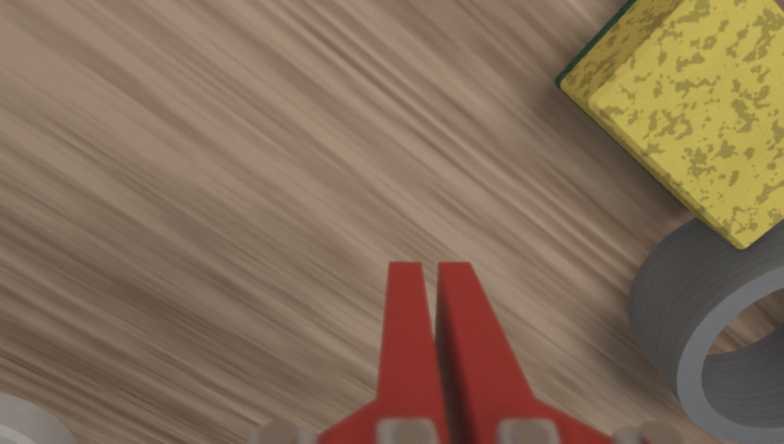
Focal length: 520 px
Query: Distance between end-effector fingertips and the roll of tape at (692, 314), in inches? Digits only.
Result: 5.6
Query: Tell me the sideways distance I'd have to cover to line up with the sponge at (694, 104). Report lengths in inches.
Result: 3.6 to the right
Query: Where is the point at (588, 4) relative to my fingertips, in my own frame, in inches?
Result: 2.6 to the right, 2.7 up, 4.2 forward
